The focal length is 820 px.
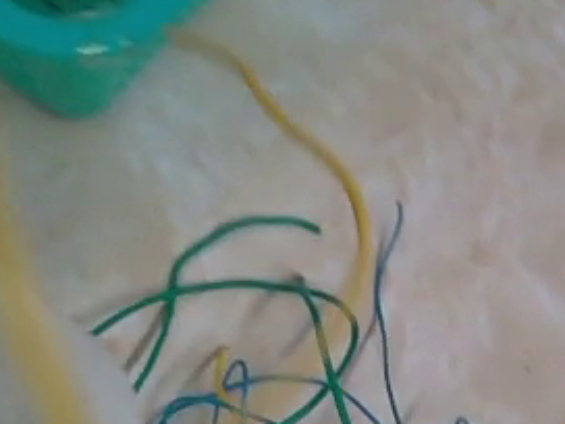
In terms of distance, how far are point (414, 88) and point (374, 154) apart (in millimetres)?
45

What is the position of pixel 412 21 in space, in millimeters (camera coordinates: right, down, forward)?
(67, -95, 425)

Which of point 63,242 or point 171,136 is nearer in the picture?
point 63,242

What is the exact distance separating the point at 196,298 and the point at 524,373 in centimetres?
14.6

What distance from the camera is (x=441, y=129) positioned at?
0.40 metres

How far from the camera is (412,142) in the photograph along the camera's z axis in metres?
0.39

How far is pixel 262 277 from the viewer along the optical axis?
35.0 centimetres

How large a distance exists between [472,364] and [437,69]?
15.3 centimetres

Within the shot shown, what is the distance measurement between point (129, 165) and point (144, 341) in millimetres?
79

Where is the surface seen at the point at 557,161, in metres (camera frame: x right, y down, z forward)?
(0.138, -0.026, 0.402)

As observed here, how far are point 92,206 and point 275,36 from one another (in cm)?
12.3

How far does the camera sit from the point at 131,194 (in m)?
0.36

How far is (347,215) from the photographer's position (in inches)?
14.58

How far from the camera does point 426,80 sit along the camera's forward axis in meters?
0.41

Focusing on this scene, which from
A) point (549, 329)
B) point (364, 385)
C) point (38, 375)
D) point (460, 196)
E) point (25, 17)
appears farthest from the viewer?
point (460, 196)

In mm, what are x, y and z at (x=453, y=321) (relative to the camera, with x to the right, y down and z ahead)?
(76, 48, 355)

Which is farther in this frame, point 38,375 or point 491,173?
point 491,173

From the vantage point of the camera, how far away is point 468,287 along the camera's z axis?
0.36 metres

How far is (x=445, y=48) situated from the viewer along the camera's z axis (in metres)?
0.42

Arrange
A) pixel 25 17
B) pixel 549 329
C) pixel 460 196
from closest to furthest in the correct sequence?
pixel 25 17
pixel 549 329
pixel 460 196

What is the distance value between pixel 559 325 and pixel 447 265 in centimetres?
5.9

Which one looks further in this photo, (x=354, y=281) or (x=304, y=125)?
(x=304, y=125)

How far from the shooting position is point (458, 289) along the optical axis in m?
0.36
